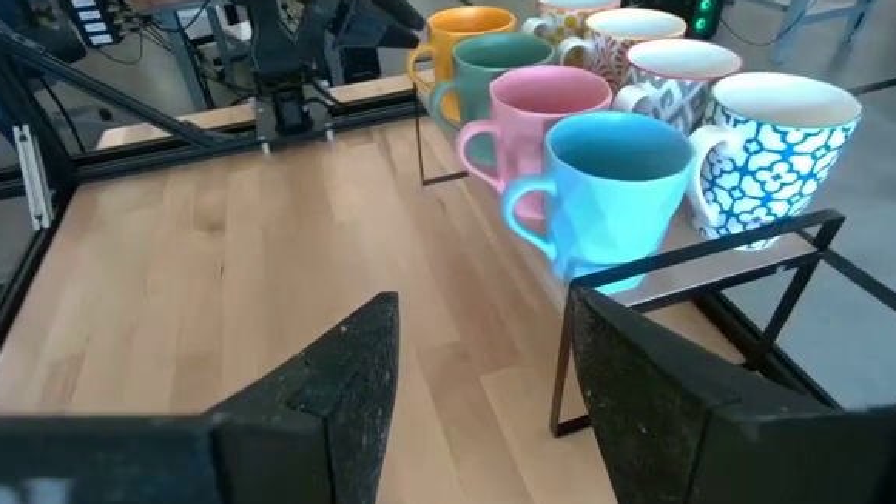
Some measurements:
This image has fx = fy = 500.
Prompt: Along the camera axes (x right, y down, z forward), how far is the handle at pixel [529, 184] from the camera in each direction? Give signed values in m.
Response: (0.058, -0.031, 0.305)

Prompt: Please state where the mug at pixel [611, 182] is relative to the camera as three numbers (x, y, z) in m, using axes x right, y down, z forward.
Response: (0.099, -0.030, 0.280)

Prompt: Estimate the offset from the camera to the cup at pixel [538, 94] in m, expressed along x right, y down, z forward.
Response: (0.083, -0.111, 0.395)

